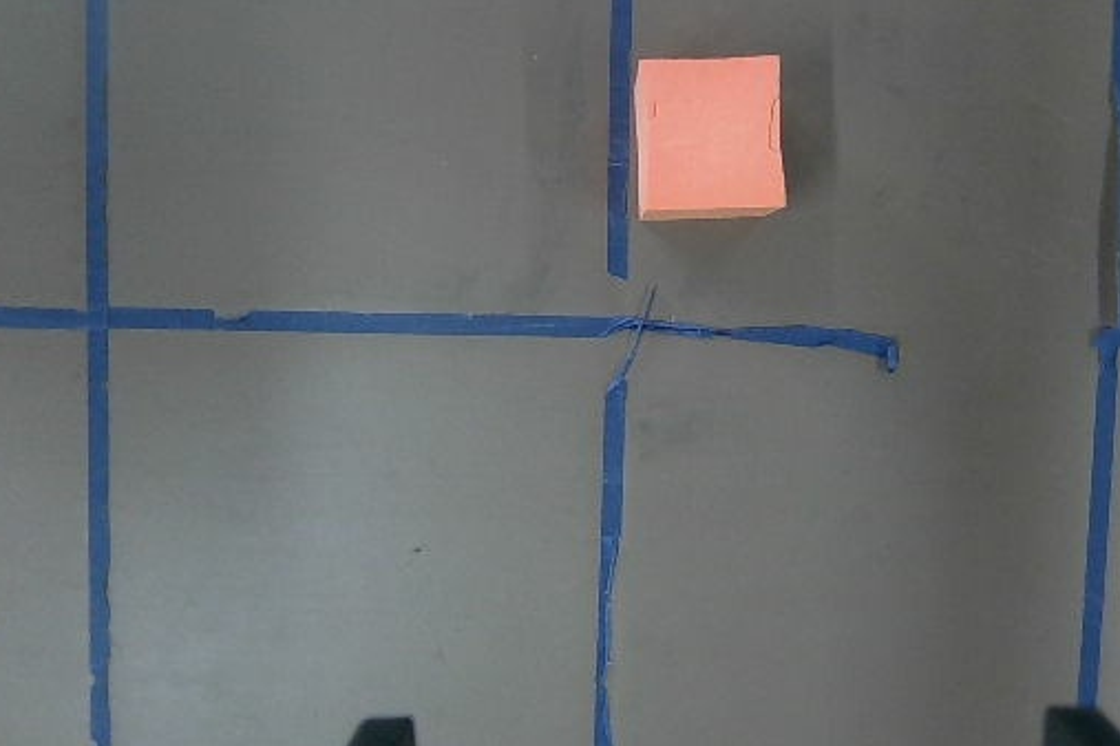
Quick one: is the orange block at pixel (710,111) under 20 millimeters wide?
No.

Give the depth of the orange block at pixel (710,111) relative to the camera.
About 42.7 centimeters from the camera.

